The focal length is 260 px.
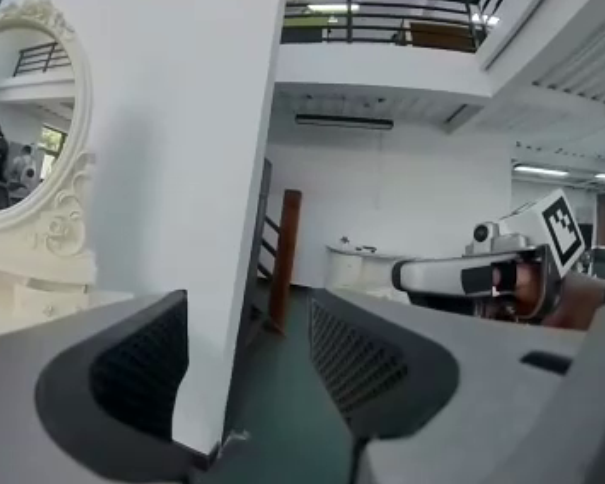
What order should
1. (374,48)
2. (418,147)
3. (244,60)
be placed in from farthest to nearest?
(418,147) > (374,48) > (244,60)

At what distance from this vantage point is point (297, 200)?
2.536 m

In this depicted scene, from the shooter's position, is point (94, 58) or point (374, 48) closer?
point (94, 58)

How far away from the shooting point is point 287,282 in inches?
106.36

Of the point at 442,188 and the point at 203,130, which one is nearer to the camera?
the point at 203,130

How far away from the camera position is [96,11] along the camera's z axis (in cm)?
80.8

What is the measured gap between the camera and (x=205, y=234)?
832 mm

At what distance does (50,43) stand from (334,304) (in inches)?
39.29

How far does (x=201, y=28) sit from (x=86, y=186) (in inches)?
32.14

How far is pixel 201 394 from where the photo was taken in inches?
34.66

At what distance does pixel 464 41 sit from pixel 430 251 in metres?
2.712

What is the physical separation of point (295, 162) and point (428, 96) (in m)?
1.944

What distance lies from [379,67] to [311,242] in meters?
2.358

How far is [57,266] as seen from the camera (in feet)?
1.650

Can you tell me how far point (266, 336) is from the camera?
2479 millimetres

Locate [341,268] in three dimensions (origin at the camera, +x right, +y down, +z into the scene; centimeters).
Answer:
(47.2, 32.2, 323.3)

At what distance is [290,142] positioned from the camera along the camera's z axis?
356.8 cm

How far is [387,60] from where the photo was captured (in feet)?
7.187

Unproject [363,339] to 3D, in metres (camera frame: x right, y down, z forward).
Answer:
(0.019, 0.030, 0.082)

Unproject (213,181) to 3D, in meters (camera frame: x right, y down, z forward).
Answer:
(-0.297, -0.198, 0.816)

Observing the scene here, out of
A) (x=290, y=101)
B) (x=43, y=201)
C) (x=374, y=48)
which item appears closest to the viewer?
(x=43, y=201)

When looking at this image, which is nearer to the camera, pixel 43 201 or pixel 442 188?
pixel 43 201

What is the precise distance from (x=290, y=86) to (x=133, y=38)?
185.7 centimetres
